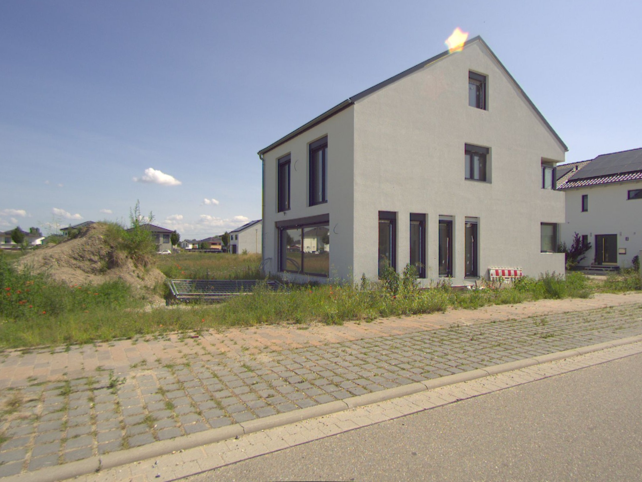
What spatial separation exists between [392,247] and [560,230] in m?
24.0

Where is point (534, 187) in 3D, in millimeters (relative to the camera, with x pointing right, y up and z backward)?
(9499, 2282, -17802)

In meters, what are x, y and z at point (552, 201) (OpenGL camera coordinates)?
(10.73, 1.74, -18.51)

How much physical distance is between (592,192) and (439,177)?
21.3 meters

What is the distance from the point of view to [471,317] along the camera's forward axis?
304 inches

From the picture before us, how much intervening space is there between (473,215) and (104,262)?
13.2m

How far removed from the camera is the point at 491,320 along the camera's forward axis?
752 cm

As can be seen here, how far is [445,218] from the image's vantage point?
596 inches

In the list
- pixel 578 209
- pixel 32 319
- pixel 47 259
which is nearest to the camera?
pixel 32 319

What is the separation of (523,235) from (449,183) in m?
4.89

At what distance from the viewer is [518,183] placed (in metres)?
17.2

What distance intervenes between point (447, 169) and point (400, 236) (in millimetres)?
3372

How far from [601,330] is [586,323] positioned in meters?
0.64

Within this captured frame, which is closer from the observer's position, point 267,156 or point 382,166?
point 382,166

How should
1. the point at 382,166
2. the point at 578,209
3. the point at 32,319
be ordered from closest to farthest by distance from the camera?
the point at 32,319, the point at 382,166, the point at 578,209

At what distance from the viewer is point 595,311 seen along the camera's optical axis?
8820 mm

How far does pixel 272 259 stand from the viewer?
18.5 m

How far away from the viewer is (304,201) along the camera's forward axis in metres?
15.7

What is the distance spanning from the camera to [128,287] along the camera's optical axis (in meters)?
10.1

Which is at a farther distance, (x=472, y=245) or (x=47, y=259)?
(x=472, y=245)

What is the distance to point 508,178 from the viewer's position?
16.9 metres

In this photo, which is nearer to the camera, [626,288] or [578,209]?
[626,288]

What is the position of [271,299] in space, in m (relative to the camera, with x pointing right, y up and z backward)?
(-0.98, -1.12, -7.83)
